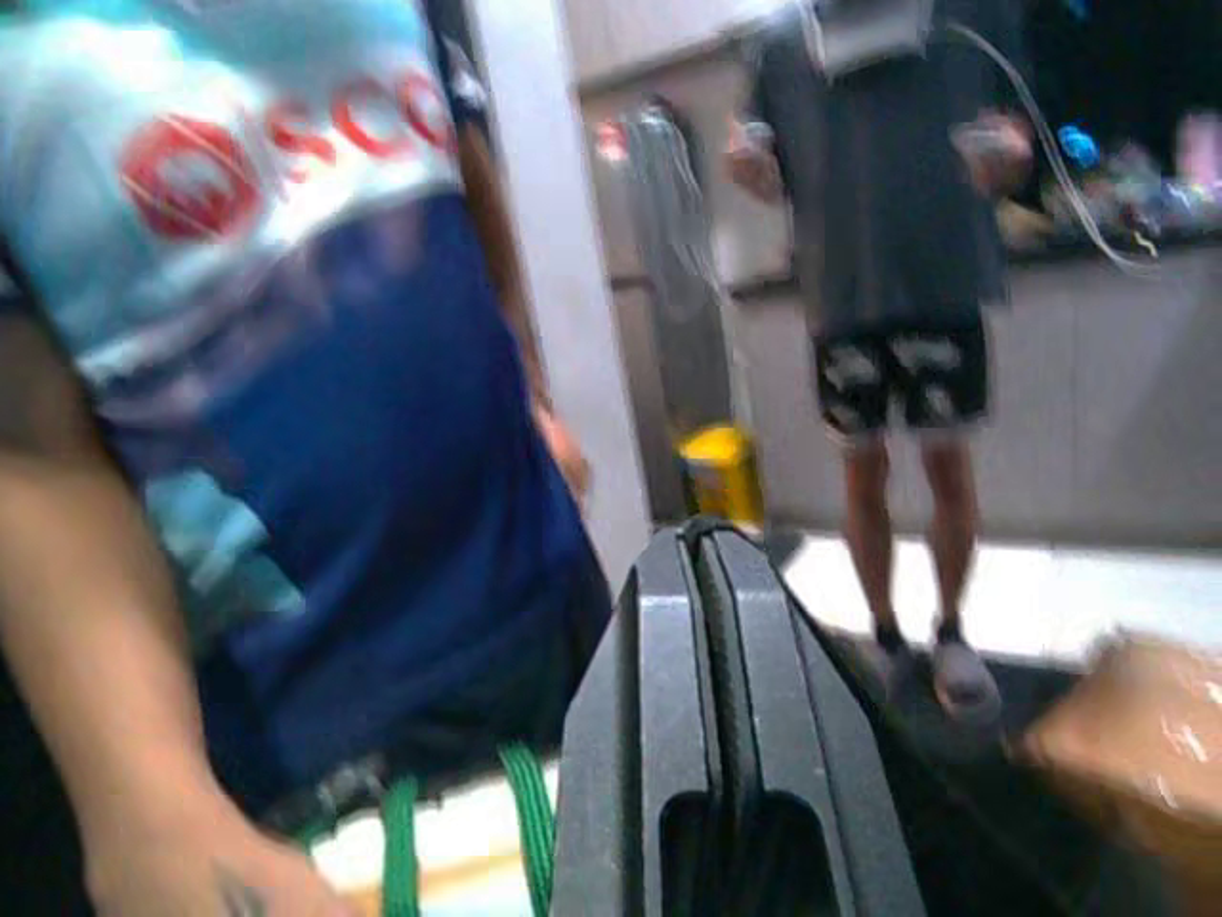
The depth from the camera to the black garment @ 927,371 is 1150 mm.
